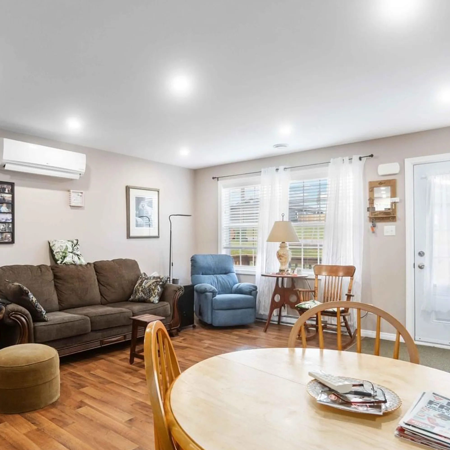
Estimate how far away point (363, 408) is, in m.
1.114
